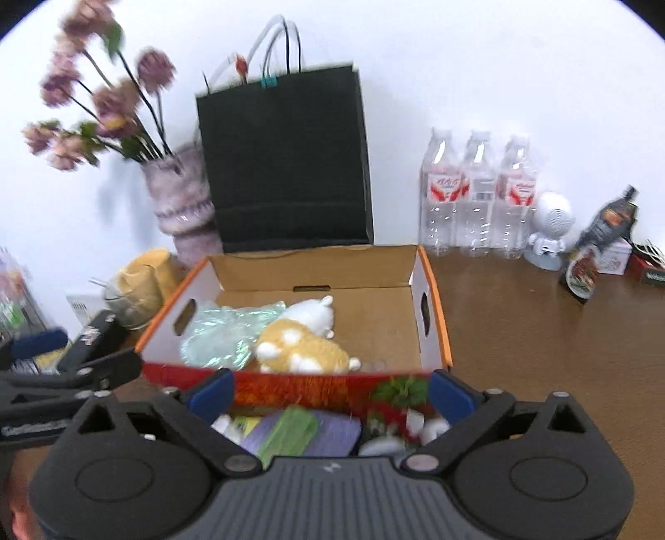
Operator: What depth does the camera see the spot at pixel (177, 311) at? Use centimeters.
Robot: 36.8 centimetres
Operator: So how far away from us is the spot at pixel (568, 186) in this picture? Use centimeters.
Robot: 41.8 centimetres
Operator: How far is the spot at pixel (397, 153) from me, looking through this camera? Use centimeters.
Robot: 46.9 centimetres
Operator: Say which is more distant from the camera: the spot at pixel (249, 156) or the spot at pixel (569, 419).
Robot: The spot at pixel (249, 156)
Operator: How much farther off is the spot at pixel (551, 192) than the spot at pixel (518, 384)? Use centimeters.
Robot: 13.9 centimetres
